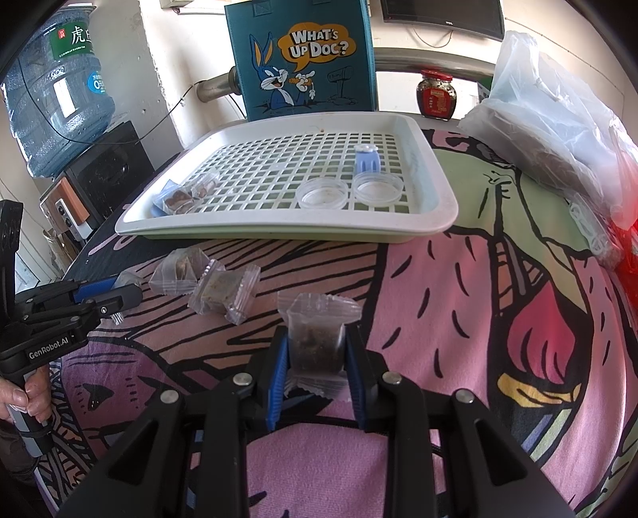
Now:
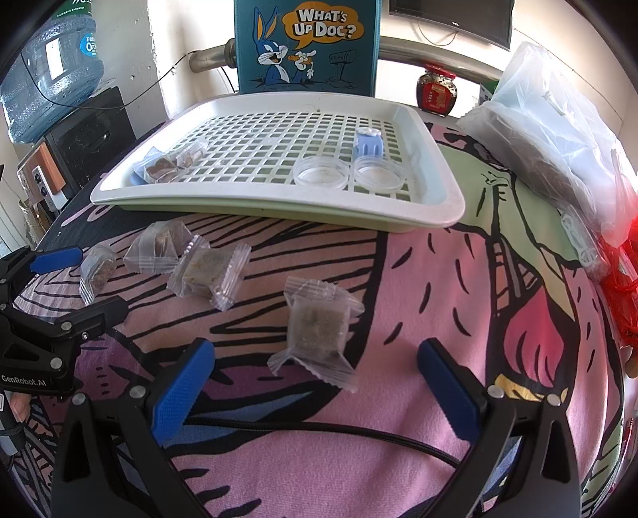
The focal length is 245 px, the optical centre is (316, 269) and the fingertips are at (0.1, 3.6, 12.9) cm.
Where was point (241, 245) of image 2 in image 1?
[251, 266]
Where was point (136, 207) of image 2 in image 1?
[158, 236]
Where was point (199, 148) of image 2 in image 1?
[211, 179]
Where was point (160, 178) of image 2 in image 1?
[177, 209]
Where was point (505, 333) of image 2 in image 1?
[509, 332]
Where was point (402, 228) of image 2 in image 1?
[400, 238]
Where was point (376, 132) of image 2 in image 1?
[373, 148]
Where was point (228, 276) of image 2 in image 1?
[240, 294]
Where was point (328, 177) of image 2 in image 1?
[330, 197]
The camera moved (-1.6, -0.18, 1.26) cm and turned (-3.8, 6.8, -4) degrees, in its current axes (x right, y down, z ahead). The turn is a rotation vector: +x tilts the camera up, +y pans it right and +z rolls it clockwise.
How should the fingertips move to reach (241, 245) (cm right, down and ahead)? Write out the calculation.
In image 1: (251, 266)
Lens distortion: small
Corrected for the turn = (251, 266) rotated by (3.8, -6.8, 4) degrees = (219, 243)
Parallax in x = 219 - 241 = -22 px
Pixels from centre = 219 - 316 = -97 px
Depth = (focal length * move right - pixels from centre * move ahead) / parallax = (245 * (-1.6) - (-97) * 1.26) / (-22) = (-392 - (-122.22)) / (-22) = -269.78 / (-22) = 12.3 cm
Right of the camera = (x - centre x) * depth / focal length = (241 - 316) * 12.3 / 245 = -3.8 cm
Down from the camera = (y - centre y) * depth / focal length = (245 - 269) * 12.3 / 245 = -1.2 cm
Offset = (right, down, depth) - fingertips = (-3.8, -1.2, 12.3) - (0.1, 3.6, 12.9) = (-3.9, -4.8, -0.6) cm
If I closed now, would that point be between the fingertips? no
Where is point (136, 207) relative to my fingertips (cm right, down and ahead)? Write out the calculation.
In image 1: (158, 236)
Lens distortion: too large to triangulate
Depth by eye ≈ 17.2 cm
Right of the camera ≈ -16.1 cm
Down from the camera ≈ -5.5 cm
Offset = (right, down, depth) - fingertips = (-16.1, -5.5, 17.2) - (0.1, 3.6, 12.9) = (-16.2, -9.1, 4.3) cm
If I closed now, would that point be between the fingertips? no
